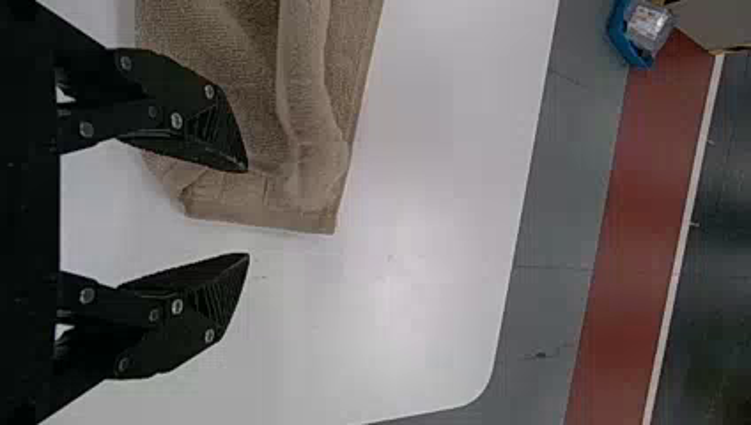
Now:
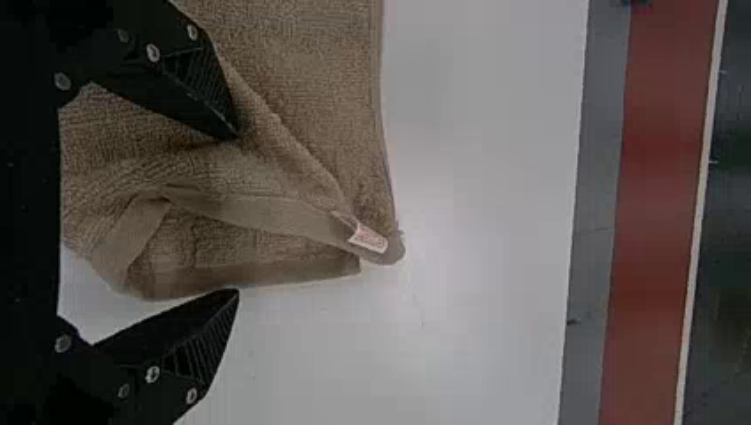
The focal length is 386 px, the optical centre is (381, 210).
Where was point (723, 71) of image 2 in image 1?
[711, 141]
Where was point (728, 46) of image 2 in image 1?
[717, 119]
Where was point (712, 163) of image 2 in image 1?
[694, 225]
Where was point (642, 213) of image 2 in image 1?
[621, 261]
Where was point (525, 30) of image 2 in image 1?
[497, 53]
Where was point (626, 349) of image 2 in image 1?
[591, 392]
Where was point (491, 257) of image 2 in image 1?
[450, 219]
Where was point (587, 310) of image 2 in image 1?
[557, 346]
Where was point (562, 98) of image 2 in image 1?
[521, 109]
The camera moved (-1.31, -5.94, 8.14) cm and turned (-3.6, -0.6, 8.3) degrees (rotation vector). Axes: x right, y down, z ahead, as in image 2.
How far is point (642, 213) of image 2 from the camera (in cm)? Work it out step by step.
Match in image 1: (621, 261)
Lens distortion: small
With the camera's turn undone = (621, 261) rotated by (3.6, 0.6, -8.3) degrees = (629, 201)
Parallax in x = 629 - 642 = -13 px
Pixels from centre = 629 - 381 = 248 px
Depth = (focal length × move right - pixels from centre × move ahead) / parallax = (386 × (-1.31) - 248 × 8.14) / (-13) = (-505.66 - 2018.72) / (-13) = -2524.38 / (-13) = 194.2 cm
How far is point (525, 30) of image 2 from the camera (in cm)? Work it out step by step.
Match in image 1: (497, 53)
Lens distortion: small
With the camera's turn undone = (497, 53) rotated by (3.6, 0.6, -8.3) degrees = (478, 7)
Parallax in x = 478 - 525 = -47 px
Pixels from centre = 478 - 381 = 97 px
Depth = (focal length × move right - pixels from centre × move ahead) / parallax = (386 × (-1.31) - 97 × 8.14) / (-47) = (-505.66 - 789.58) / (-47) = -1295.24 / (-47) = 27.6 cm
